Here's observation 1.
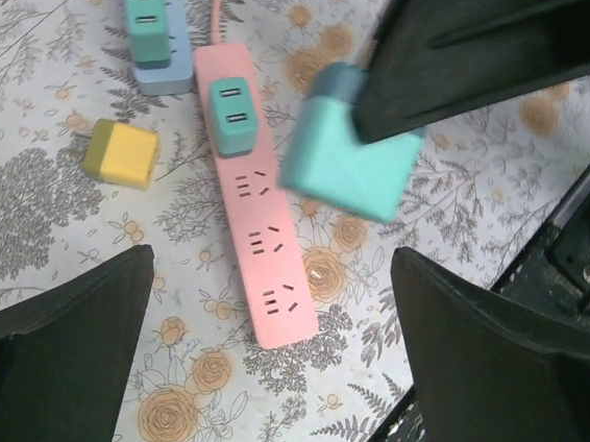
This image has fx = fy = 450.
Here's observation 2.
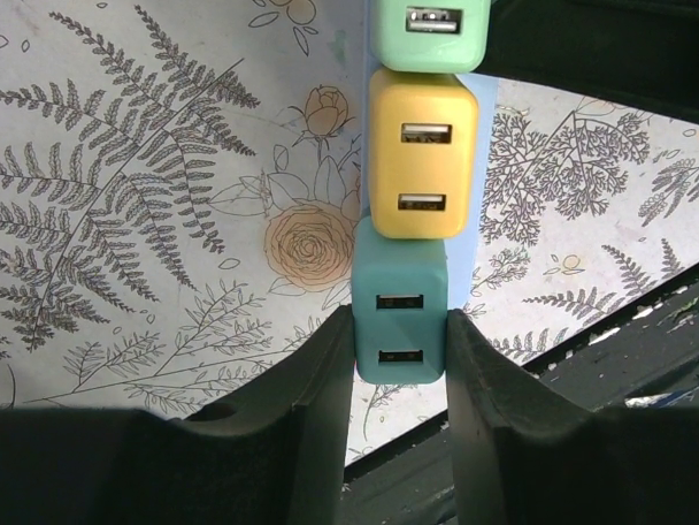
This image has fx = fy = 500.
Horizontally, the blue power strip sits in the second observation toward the right.
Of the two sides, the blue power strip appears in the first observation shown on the left.
